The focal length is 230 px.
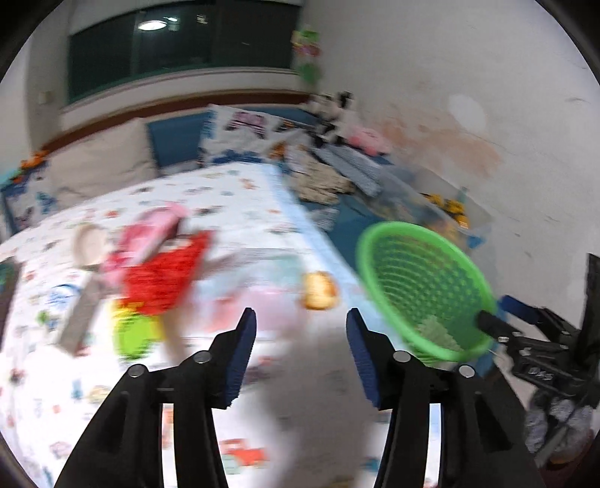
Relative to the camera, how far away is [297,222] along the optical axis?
0.375m

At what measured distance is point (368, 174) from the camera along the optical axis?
38.53 inches

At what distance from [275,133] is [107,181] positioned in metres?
0.875

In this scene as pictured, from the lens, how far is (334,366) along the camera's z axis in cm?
21.0

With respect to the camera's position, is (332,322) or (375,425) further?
(332,322)

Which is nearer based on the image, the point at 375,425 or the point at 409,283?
the point at 375,425

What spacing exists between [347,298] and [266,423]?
0.171 m

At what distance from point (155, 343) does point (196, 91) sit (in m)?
1.892

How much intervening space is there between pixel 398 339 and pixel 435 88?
106.8 cm

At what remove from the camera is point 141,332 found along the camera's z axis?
0.530 ft

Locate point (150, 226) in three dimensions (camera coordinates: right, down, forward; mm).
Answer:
(-156, -31, 206)

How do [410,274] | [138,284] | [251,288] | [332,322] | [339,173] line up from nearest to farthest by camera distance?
1. [138,284]
2. [251,288]
3. [332,322]
4. [410,274]
5. [339,173]

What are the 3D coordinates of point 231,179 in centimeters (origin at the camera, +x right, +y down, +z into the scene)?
(-14.8, -16.4, 47.0)

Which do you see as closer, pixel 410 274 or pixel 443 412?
pixel 443 412

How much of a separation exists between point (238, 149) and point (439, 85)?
1004mm

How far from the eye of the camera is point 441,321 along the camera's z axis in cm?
40.6

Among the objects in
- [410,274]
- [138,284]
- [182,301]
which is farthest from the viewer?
[410,274]

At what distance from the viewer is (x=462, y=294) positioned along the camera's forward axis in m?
0.364

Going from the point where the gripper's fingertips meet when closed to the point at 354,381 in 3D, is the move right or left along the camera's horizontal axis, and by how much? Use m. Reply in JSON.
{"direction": "right", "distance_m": 0.055}

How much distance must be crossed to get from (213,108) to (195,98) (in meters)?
0.347

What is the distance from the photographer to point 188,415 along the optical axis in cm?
4.6

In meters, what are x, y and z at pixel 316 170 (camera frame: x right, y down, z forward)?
(0.085, -0.412, 1.075)

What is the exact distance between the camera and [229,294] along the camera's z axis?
8.01 inches

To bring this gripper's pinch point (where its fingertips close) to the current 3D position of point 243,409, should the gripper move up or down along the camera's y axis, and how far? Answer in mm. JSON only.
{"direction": "down", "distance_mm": 102}

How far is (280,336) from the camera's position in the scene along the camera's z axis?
0.753 feet

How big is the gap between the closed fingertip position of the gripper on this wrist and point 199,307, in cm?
10.5

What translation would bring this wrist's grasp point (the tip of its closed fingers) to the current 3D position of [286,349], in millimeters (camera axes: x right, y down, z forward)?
(-12, 60, 89)
